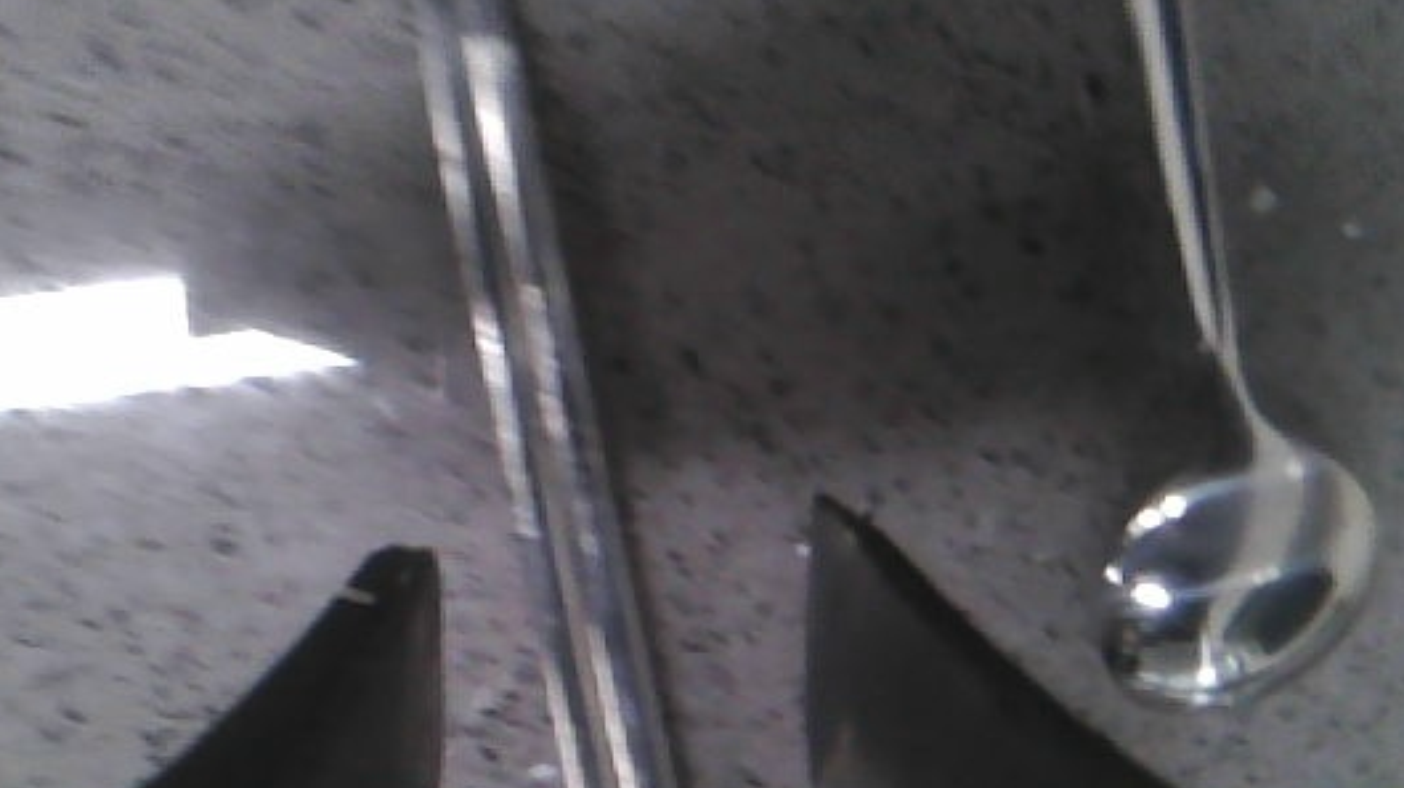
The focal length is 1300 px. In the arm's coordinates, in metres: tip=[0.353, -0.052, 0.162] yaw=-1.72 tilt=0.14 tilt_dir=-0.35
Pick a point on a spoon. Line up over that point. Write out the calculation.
Spoon: pixel (1240, 566)
Where the gripper would land: (620, 443)
Offset right in the image ≈ 0.082 m
Offset up in the image ≈ -0.021 m
Image right, in the arm's axes = (cos(yaw), sin(yaw)) = (cos(-1.72), sin(-1.72)) = (-0.149, -0.989)
Image up, in the arm's axes = (-sin(yaw), cos(yaw)) = (0.989, -0.149)
Move = offset right × image right + offset up × image up = 0.082 × (-0.149, -0.989) + (-0.021) × (0.989, -0.149) = (-0.033, -0.078) m
New position = tip + move = (0.353, -0.052) + (-0.033, -0.078) = (0.320, -0.130) m
Length of the move = √((-0.033)² + (-0.078)²) = 0.085 m
Lined up before the move (within 0.02 m)? 0.085 ≥ 0.02, so no
